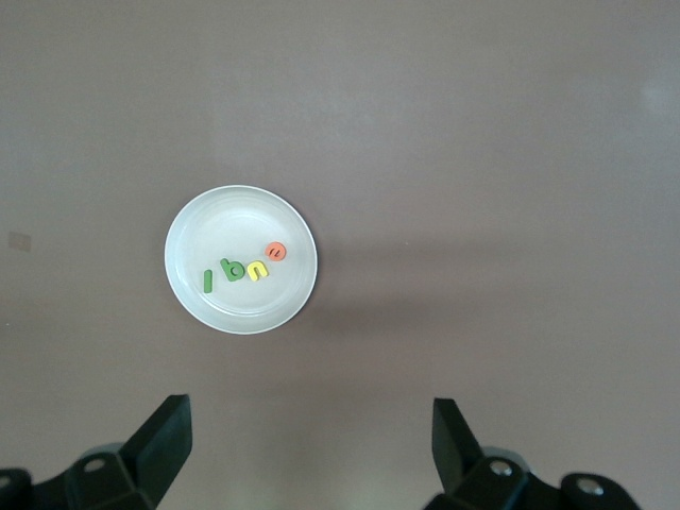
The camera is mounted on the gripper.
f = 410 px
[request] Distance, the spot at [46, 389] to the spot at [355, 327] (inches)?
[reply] 18.3
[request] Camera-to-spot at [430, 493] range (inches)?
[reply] 24.3
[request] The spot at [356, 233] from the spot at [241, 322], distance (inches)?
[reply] 7.8
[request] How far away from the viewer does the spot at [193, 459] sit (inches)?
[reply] 24.3
